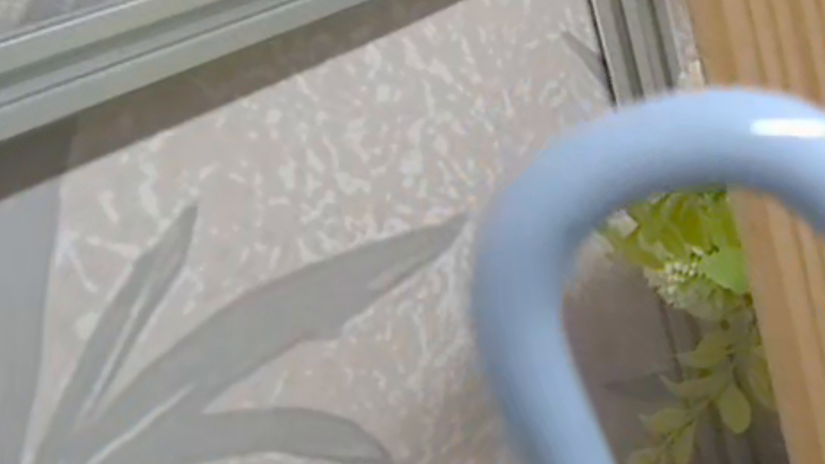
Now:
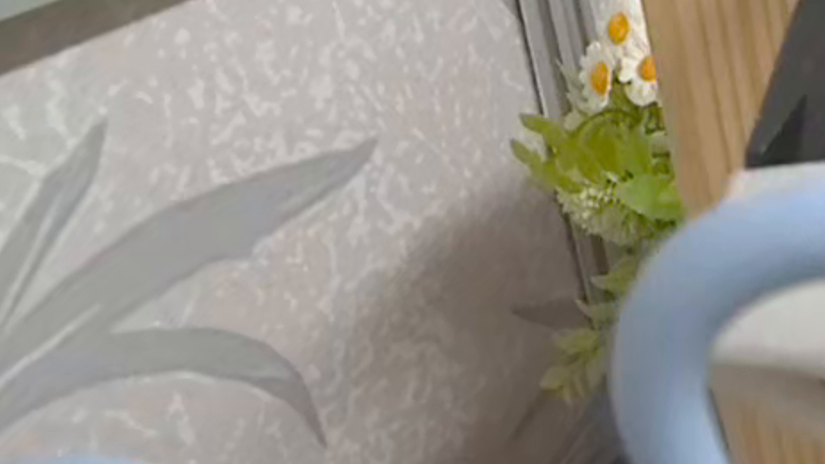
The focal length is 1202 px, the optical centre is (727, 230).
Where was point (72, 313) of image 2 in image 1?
[162, 394]
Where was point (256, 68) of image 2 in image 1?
[346, 146]
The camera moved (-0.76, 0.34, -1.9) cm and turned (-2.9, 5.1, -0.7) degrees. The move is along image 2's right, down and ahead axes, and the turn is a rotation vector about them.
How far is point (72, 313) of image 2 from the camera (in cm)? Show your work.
Match in image 1: (162, 394)
Lens distortion: small, but non-square pixels can throw off triangulation
Depth by eye ≈ 48.7 cm
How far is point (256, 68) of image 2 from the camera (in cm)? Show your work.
Match in image 1: (346, 146)
Lens distortion: small, but non-square pixels can throw off triangulation
Depth by eye ≈ 56.4 cm
